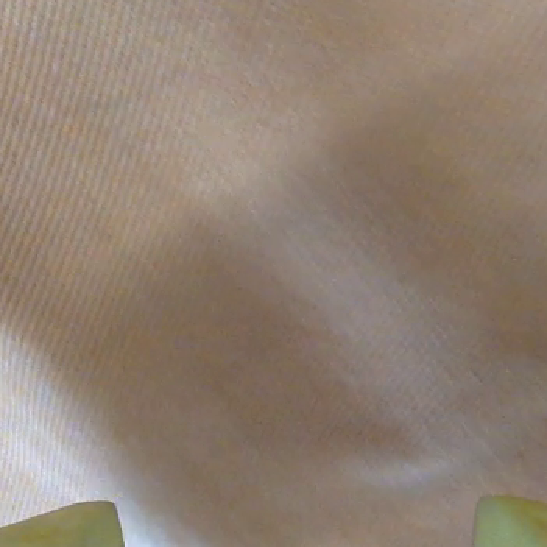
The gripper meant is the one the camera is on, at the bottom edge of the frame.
What two moves in the plane normal to the approach direction would put the TCP in line with the beige cloth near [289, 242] (meters)? 0.001 m to the left, then 0.040 m up.
What distance along the pointing axis separates the jaws from the beige cloth (meters)? About 0.019 m.
